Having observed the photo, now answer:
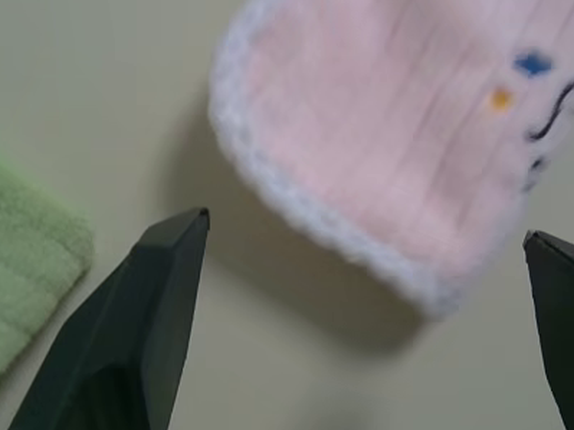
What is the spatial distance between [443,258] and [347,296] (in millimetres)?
38

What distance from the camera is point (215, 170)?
0.184 m

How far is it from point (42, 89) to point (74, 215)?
43mm

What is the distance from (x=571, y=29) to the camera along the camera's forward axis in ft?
0.575

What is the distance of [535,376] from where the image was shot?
0.173 metres

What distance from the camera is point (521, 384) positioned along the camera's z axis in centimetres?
17.3

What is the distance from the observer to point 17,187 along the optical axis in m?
0.179

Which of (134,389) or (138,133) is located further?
(138,133)

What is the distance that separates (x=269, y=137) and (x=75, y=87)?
7.1 centimetres

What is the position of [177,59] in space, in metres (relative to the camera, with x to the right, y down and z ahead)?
(-0.036, -0.051, 0.188)

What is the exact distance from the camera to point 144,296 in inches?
3.55

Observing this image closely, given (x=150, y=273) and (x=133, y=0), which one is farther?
(x=133, y=0)

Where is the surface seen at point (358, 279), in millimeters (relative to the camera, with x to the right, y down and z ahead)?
(23, 20, 179)

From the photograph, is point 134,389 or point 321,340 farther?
point 321,340

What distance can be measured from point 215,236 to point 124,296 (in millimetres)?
91

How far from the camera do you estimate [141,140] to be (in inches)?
7.28

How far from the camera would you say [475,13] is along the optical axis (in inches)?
6.98

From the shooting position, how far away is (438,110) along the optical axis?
0.171m

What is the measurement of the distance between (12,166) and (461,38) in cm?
14.6

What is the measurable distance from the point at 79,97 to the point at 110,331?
0.403 feet

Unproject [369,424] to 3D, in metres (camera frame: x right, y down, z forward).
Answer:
(0.025, 0.064, 0.174)
